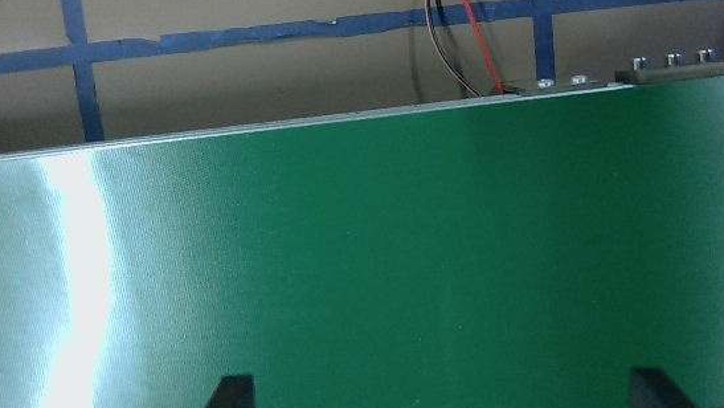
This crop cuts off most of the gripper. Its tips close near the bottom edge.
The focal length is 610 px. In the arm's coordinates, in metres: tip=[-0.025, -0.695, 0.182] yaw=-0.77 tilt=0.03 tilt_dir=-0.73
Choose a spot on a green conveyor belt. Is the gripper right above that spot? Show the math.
Green conveyor belt: at (429, 276)
Where the gripper would land: (414, 279)
Error right in the image ≈ 0.006 m
Error up in the image ≈ 0.002 m
Image right, in the arm's axes = (cos(yaw), sin(yaw)) = (cos(-0.77), sin(-0.77)) = (0.718, -0.696)
Image up, in the arm's axes = (-sin(yaw), cos(yaw)) = (0.696, 0.718)
Move = error right × image right + error up × image up = 0.006 × (0.718, -0.696) + 0.002 × (0.696, 0.718) = (0.006, -0.003) m
Target = tip + move = (-0.025, -0.695) + (0.006, -0.003) = (-0.019, -0.698) m
Length of the move = √(0.006² + (-0.003)²) = 0.007 m
Lined up (within 0.02 m)? 0.007 < 0.02, so yes
